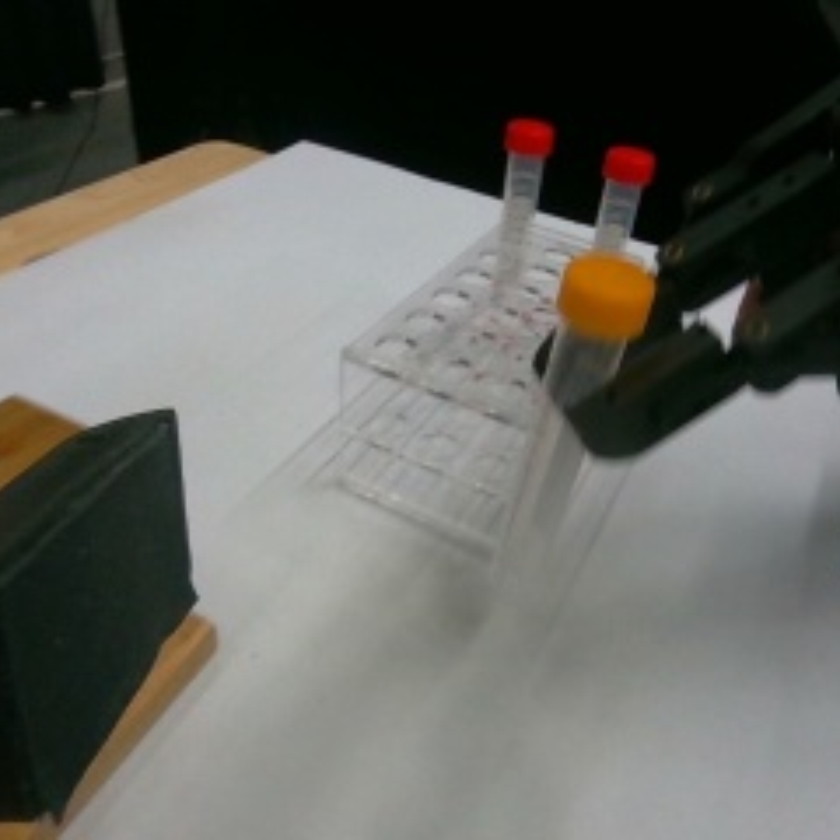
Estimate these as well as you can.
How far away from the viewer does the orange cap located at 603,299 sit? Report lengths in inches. 7 inches.
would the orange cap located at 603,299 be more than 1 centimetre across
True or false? True.
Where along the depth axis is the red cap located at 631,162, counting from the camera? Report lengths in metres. 0.34 metres.
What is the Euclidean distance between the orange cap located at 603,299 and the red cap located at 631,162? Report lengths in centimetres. 19 centimetres.
